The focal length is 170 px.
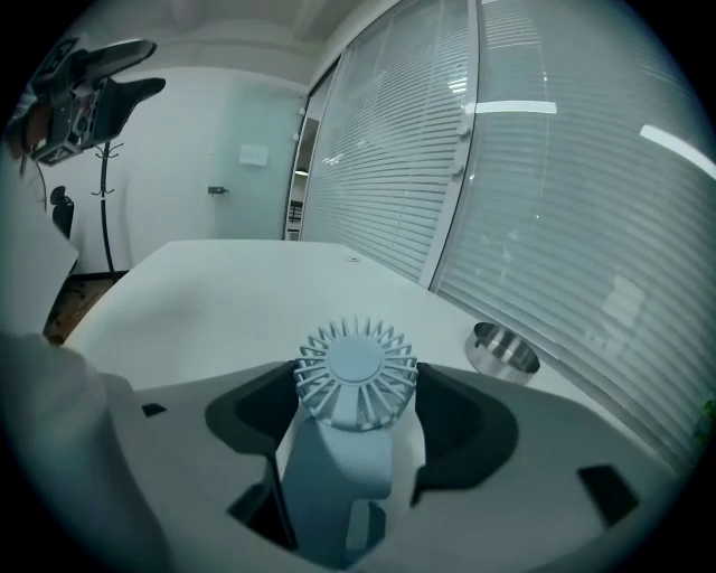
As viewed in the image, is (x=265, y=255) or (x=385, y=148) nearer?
(x=265, y=255)

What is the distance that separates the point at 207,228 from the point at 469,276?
2.206 metres

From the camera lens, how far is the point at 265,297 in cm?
22.0

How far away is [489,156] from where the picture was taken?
248 millimetres

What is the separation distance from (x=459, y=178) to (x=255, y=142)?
6.552ft

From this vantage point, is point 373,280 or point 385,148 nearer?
point 373,280

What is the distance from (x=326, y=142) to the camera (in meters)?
0.857

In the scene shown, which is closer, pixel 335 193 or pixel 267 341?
pixel 267 341

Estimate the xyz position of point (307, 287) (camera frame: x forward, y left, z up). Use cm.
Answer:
(27.7, 8.9, -0.8)

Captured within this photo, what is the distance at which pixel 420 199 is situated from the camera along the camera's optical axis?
0.402m

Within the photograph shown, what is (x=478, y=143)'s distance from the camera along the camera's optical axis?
260 mm

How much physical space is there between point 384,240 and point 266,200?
1.717 meters

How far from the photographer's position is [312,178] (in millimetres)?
1014

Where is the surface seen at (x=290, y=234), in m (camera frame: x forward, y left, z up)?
(2.037, 0.892, 0.612)

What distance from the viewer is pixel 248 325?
0.534 ft

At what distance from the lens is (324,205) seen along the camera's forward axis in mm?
867

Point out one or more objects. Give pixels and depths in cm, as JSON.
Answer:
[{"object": "dish", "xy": [505, 350], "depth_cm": 18.8}, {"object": "fan", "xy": [355, 375], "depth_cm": 7.7}]

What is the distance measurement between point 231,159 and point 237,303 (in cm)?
198.4
